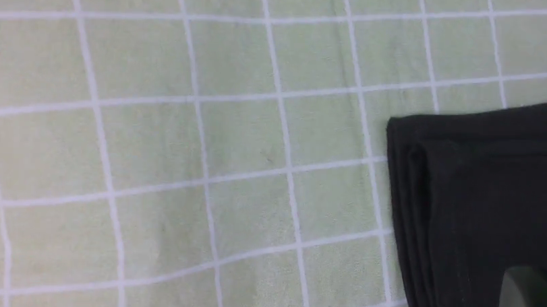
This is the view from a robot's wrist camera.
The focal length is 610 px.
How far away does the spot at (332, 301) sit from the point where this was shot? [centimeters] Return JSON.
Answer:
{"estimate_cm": 31.8}
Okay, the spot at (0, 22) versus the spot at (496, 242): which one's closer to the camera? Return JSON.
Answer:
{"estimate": "spot at (0, 22)"}
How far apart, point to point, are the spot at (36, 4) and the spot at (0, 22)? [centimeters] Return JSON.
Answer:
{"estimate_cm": 1.7}
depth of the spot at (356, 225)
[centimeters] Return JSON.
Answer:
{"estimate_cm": 32.6}
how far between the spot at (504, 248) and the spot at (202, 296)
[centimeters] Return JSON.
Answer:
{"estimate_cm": 17.4}
